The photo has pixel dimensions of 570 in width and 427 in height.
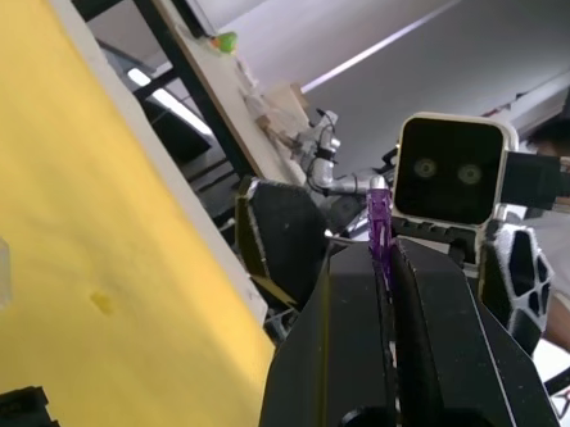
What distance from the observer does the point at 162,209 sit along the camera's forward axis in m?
0.53

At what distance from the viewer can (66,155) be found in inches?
15.89

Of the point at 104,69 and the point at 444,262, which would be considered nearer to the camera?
the point at 444,262

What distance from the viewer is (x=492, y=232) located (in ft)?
0.62

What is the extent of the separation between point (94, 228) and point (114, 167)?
117 millimetres

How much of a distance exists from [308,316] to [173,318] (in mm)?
346

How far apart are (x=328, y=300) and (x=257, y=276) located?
0.325ft

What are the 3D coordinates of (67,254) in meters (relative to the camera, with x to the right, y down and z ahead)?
(-0.133, 0.025, 0.323)

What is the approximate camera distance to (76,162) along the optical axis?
413mm

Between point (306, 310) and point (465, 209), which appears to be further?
point (465, 209)

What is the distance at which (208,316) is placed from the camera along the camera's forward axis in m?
0.47

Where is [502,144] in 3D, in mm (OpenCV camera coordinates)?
(85, -27, 191)

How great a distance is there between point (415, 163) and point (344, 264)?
138 millimetres

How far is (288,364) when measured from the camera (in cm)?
6.6

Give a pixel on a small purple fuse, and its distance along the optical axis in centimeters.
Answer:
[379,226], 9.6 centimeters

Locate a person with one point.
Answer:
[562, 231]

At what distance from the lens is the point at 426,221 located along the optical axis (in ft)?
0.66

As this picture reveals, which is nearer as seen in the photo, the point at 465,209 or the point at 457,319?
the point at 457,319

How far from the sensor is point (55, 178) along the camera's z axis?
36.7 cm
